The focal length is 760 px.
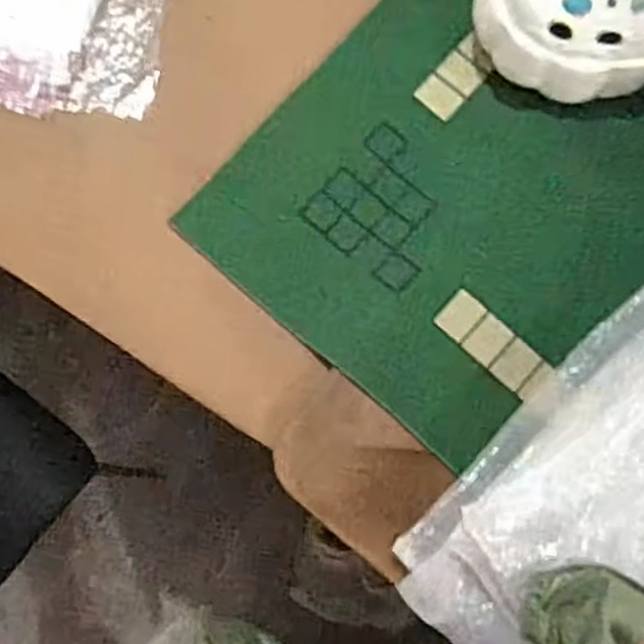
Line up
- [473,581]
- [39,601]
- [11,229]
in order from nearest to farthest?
[473,581] → [11,229] → [39,601]

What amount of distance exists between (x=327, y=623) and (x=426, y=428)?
691 mm

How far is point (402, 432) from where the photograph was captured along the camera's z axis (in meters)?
0.632

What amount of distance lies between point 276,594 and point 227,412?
70.2 cm

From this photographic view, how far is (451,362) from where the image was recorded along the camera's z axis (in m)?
0.660

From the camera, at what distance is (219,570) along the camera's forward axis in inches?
49.42

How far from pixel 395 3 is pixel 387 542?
0.478m

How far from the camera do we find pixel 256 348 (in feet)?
2.176

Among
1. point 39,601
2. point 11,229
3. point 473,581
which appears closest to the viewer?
point 473,581

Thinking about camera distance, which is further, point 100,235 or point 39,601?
point 39,601

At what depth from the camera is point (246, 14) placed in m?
0.747

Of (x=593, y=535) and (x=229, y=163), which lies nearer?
(x=593, y=535)

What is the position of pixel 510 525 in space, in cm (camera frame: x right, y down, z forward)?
(14.4, 16.0, 58.5)

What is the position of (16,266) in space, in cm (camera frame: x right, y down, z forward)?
(-27.2, -4.6, 66.0)

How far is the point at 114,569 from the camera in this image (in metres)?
1.267

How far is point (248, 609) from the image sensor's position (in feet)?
4.038

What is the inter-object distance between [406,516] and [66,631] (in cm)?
88.9

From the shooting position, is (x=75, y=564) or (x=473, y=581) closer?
(x=473, y=581)

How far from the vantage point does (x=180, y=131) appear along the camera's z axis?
2.341 feet

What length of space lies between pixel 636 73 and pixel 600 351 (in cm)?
24.5

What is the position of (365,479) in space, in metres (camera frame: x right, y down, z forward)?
(0.034, 0.134, 0.626)

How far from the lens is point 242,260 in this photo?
26.73 inches

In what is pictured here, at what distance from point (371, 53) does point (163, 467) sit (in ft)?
2.690
